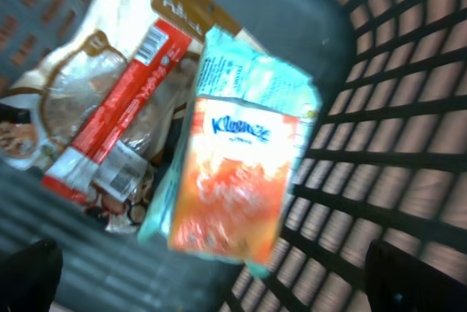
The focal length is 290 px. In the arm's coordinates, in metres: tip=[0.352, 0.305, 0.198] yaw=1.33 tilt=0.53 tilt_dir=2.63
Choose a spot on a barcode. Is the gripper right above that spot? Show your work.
Barcode: pixel (156, 39)
Going straight down, the gripper lands at: (194, 230)
Offset right in the image ≈ -0.022 m
Offset up in the image ≈ 0.133 m
Image right, in the arm's axes = (cos(yaw), sin(yaw)) = (cos(1.33), sin(1.33)) = (0.238, 0.971)
Image up, in the arm's axes = (-sin(yaw), cos(yaw)) = (-0.971, 0.238)
Move = offset right × image right + offset up × image up = -0.022 × (0.238, 0.971) + 0.133 × (-0.971, 0.238) = (-0.134, 0.010) m
Target = tip + move = (0.352, 0.305) + (-0.134, 0.010) = (0.218, 0.315) m
Length of the move = √((-0.134)² + 0.010²) = 0.134 m
Lined up (within 0.02 m)? 0.134 ≥ 0.02, so no
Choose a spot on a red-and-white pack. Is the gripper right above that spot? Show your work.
Red-and-white pack: pixel (68, 176)
Going straight down, the gripper lands at: (194, 230)
Offset right in the image ≈ -0.083 m
Offset up in the image ≈ 0.021 m
Image right, in the arm's axes = (cos(yaw), sin(yaw)) = (cos(1.33), sin(1.33)) = (0.238, 0.971)
Image up, in the arm's axes = (-sin(yaw), cos(yaw)) = (-0.971, 0.238)
Move = offset right × image right + offset up × image up = -0.083 × (0.238, 0.971) + 0.021 × (-0.971, 0.238) = (-0.040, -0.076) m
Target = tip + move = (0.352, 0.305) + (-0.040, -0.076) = (0.312, 0.229) m
Length of the move = √((-0.040)² + (-0.076)²) = 0.086 m
Lined up (within 0.02 m)? 0.086 ≥ 0.02, so no
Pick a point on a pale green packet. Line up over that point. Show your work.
Pale green packet: pixel (240, 74)
Going straight down, the gripper lands at: (194, 230)
Offset right in the image ≈ 0.021 m
Offset up in the image ≈ 0.073 m
Image right, in the arm's axes = (cos(yaw), sin(yaw)) = (cos(1.33), sin(1.33)) = (0.238, 0.971)
Image up, in the arm's axes = (-sin(yaw), cos(yaw)) = (-0.971, 0.238)
Move = offset right × image right + offset up × image up = 0.021 × (0.238, 0.971) + 0.073 × (-0.971, 0.238) = (-0.066, 0.038) m
Target = tip + move = (0.352, 0.305) + (-0.066, 0.038) = (0.286, 0.343) m
Length of the move = √((-0.066)² + 0.038²) = 0.076 m
Lined up before the move (within 0.02 m)? 0.076 ≥ 0.02, so no
